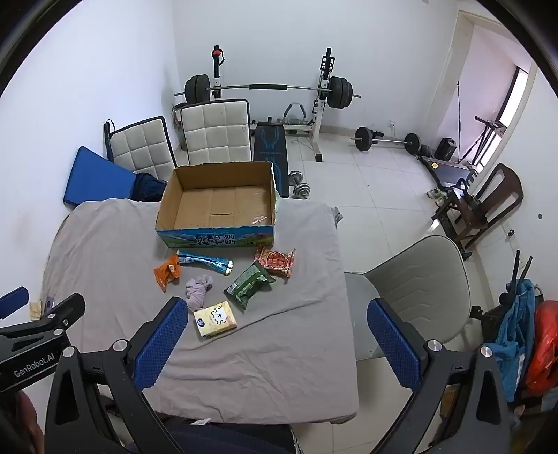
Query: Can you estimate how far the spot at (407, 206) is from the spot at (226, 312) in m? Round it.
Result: Approximately 1.92 metres.
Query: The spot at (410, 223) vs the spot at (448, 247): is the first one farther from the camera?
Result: Yes.
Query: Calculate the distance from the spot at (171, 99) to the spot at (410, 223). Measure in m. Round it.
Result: Approximately 2.54 metres.
